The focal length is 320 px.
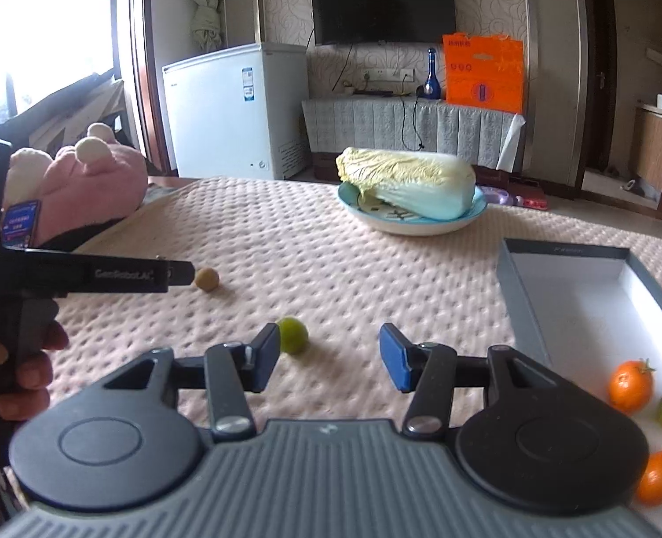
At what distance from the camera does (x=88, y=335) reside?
25.1 cm

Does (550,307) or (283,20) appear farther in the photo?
(283,20)

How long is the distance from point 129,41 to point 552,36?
2754 millimetres

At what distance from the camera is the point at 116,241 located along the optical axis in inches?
16.19

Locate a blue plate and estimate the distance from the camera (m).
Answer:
(413, 227), 0.347 m

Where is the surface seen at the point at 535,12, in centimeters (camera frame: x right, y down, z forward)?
(121.0, -147.5, 116.7)

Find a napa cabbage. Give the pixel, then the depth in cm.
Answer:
(408, 185), 38.3 cm

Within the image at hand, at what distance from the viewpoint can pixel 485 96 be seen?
51.80 inches

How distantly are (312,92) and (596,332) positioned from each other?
227.3 cm

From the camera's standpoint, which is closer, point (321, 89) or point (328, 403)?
point (328, 403)

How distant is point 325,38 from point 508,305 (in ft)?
7.02

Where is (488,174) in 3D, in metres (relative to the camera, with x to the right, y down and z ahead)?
(0.830, -0.486, 1.517)

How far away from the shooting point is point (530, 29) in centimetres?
124.3

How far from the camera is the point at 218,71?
60.61 inches

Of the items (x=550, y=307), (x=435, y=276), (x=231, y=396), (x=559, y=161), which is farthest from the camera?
(x=559, y=161)

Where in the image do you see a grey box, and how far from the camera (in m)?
(517, 296), 0.230 m

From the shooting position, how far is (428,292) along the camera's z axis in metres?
0.29

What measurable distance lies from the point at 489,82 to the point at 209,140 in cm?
163.9

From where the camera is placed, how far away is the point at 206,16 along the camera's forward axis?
180.0 centimetres

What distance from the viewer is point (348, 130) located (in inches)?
67.51
